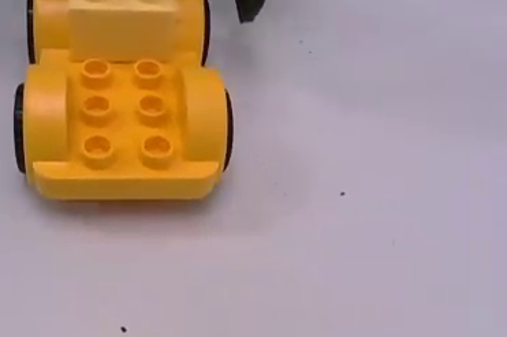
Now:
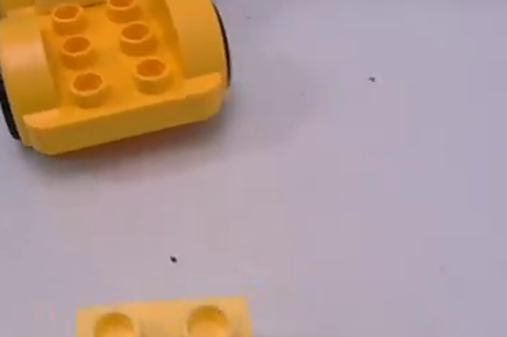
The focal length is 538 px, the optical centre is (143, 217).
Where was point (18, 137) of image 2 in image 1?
[25, 172]
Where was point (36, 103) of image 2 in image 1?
[47, 152]
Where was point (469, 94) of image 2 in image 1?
[441, 224]
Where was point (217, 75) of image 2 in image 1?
[215, 164]
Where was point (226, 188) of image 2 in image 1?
[202, 265]
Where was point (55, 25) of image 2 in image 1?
[82, 77]
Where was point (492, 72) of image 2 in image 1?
[467, 207]
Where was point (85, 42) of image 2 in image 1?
[105, 103]
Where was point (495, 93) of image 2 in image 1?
[464, 228]
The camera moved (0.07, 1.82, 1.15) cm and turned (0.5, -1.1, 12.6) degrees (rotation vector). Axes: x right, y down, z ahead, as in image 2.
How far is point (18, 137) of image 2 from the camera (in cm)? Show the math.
In image 1: (25, 172)
Lens distortion: small
Without the rotation = (25, 172) rotated by (-0.5, 1.1, -12.6) degrees = (29, 202)
Shift in y = 202 - 137 = 65 px
Pixels from centre = 202 - 217 = -15 px
Depth = (focal length * move down - pixels from centre * move ahead) / shift = (538 * 1.82 - (-15) * 1.15) / 65 = (979.16 - (-17.25)) / 65 = 996.41 / 65 = 15.3 cm
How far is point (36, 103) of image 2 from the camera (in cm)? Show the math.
In image 1: (47, 152)
Lens distortion: small
Without the rotation = (47, 152) rotated by (-0.5, 1.1, -12.6) degrees = (46, 178)
Shift in y = 178 - 103 = 75 px
Pixels from centre = 178 - 217 = -39 px
Depth = (focal length * move down - pixels from centre * move ahead) / shift = (538 * 1.82 - (-39) * 1.15) / 75 = (979.16 - (-44.85)) / 75 = 1024.01 / 75 = 13.7 cm
